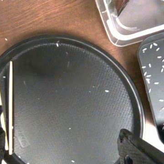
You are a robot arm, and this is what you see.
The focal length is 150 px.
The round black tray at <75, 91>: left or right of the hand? right
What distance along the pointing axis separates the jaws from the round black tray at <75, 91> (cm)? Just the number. 20.1
